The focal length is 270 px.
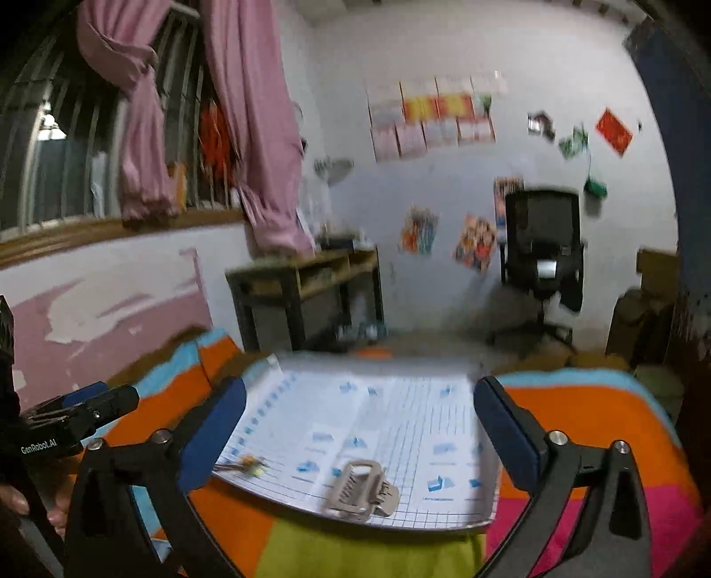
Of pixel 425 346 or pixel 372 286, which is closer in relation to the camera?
pixel 425 346

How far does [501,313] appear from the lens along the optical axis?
1.906 metres

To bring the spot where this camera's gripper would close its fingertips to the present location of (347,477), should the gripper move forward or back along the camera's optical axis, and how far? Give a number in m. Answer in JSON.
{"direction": "forward", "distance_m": 0.093}

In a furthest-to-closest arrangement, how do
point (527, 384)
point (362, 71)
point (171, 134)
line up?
point (362, 71) → point (171, 134) → point (527, 384)

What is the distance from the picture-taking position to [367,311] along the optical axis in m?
2.309

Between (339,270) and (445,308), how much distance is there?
1005 millimetres

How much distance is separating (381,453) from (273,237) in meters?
1.187

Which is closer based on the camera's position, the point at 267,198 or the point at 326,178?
the point at 267,198

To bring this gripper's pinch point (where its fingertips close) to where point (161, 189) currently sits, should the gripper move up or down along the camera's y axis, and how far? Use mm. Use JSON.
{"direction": "up", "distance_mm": 433}

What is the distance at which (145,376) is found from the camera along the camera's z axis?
68.3cm

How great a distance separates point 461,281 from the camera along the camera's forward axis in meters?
1.973

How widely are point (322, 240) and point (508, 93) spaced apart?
187.0 cm

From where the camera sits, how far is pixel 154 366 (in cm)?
73.7

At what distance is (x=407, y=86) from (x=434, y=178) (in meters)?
0.852

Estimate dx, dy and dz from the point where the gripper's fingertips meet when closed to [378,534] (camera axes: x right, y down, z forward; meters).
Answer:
(0.019, 0.186, 0.060)

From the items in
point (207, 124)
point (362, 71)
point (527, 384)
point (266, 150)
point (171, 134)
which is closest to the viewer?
point (527, 384)

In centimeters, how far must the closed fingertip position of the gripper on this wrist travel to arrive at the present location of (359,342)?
197.0

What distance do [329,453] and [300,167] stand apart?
5.486 feet

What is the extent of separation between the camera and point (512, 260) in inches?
54.70

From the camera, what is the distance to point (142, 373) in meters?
0.688

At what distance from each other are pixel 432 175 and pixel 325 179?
0.879 meters

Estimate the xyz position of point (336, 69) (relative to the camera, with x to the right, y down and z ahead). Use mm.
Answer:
(-195, -2116, 1834)

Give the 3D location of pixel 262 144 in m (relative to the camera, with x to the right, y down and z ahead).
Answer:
(-0.502, -0.828, 1.220)

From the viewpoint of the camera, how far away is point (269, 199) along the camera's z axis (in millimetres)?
1328

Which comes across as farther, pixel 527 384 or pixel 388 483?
pixel 527 384

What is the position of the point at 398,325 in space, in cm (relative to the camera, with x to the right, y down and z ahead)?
(33.9, 20.3, 224.4)

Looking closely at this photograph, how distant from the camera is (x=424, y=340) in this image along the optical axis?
202.4cm
